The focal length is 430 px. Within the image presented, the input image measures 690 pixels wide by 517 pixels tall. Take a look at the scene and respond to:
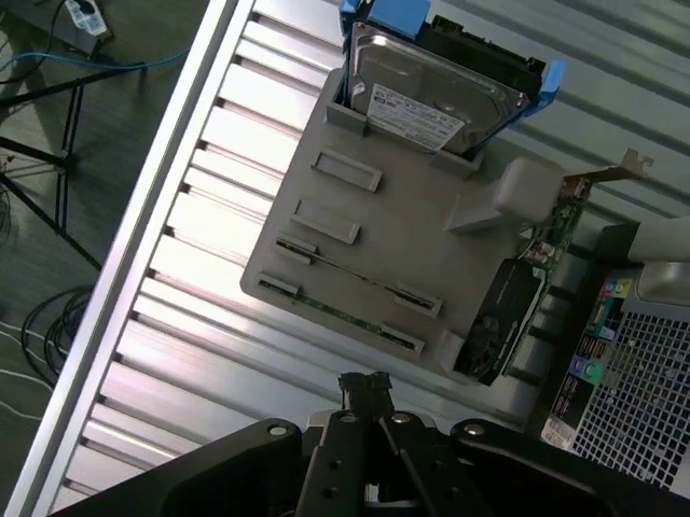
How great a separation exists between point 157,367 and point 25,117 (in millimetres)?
1209

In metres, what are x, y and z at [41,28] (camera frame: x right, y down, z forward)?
(-0.831, -0.648, 1.155)

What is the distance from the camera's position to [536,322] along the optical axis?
36.8 centimetres

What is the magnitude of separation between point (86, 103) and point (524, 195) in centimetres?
132.4

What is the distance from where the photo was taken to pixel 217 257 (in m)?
0.365

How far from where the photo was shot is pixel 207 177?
364mm

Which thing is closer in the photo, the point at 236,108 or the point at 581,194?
the point at 581,194

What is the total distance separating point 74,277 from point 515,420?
124.3 cm

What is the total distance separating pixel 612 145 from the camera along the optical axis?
364 mm

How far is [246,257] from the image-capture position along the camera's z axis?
365 millimetres

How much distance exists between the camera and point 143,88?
46.30 inches

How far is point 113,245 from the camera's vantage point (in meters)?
0.364

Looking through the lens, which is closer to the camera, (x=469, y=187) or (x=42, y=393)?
(x=469, y=187)

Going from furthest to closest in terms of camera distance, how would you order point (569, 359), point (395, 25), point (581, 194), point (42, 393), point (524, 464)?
point (42, 393) → point (569, 359) → point (581, 194) → point (395, 25) → point (524, 464)

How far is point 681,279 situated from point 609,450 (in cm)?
12.4

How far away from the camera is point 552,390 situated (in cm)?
35.6

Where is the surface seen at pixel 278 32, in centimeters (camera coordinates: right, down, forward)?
(-5.6, -19.9, 36.2)

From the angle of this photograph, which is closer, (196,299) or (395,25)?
(395,25)

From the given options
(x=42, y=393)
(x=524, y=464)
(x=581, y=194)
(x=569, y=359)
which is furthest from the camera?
(x=42, y=393)

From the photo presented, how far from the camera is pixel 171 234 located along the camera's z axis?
0.371 metres

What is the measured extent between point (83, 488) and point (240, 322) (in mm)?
206

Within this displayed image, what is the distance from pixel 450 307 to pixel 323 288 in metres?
0.107

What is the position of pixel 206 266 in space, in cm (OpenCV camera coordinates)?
(-11.8, 0.2, 36.5)
